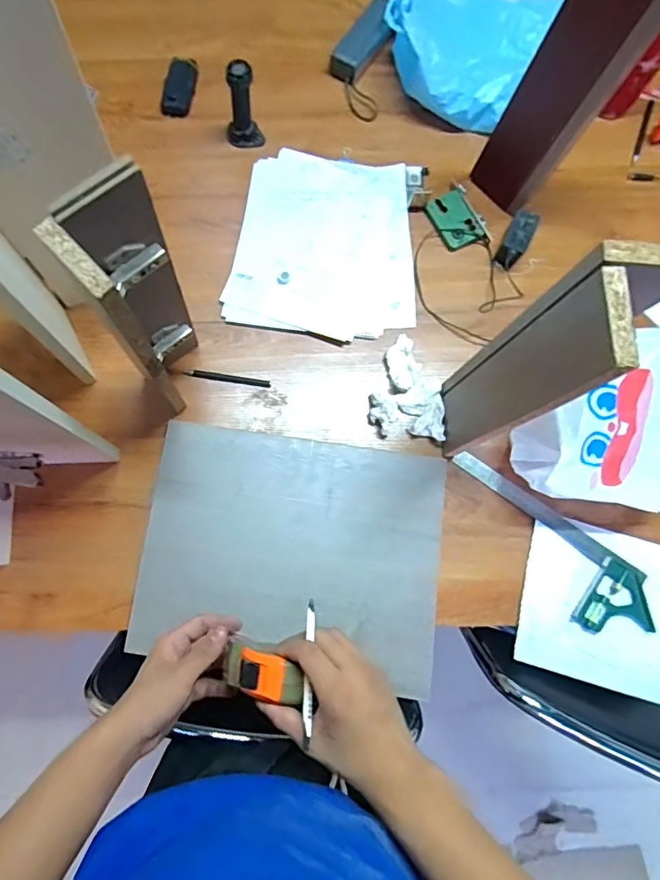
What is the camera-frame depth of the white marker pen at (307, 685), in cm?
43.5
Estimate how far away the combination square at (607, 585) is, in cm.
71.5
